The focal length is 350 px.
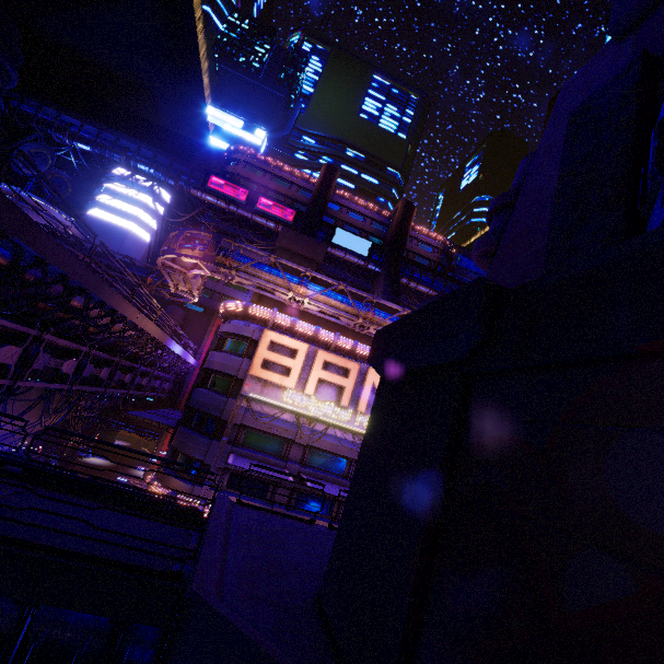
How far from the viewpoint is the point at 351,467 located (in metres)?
26.1

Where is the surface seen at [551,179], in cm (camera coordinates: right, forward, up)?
(502, 797, 347)

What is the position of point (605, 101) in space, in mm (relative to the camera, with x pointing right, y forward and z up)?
(4332, 5536, 3653)

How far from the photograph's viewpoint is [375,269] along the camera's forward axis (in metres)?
59.9

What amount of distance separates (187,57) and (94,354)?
73399 millimetres

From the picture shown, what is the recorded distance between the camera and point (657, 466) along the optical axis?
7.53ft

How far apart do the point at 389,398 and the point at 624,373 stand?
415 centimetres

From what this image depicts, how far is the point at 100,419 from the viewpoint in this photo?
49.1 metres

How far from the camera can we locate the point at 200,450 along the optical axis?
23.9m

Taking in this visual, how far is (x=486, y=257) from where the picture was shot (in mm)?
10280

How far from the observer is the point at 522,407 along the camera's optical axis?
142 inches

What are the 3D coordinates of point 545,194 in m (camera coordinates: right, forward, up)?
(4.90, 8.01, 3.16)

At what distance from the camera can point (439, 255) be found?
68.3 m

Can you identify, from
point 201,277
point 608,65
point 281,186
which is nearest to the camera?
point 608,65

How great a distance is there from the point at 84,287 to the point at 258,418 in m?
14.5

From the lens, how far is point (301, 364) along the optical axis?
81.3 feet

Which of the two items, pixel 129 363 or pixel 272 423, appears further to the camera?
pixel 129 363

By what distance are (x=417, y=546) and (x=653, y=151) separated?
5228 millimetres

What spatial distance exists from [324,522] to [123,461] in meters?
53.4

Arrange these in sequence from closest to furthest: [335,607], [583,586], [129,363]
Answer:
1. [583,586]
2. [335,607]
3. [129,363]

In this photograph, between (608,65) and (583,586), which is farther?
(608,65)

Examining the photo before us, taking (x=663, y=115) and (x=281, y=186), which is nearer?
(x=663, y=115)

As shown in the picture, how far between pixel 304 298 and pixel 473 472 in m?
20.1
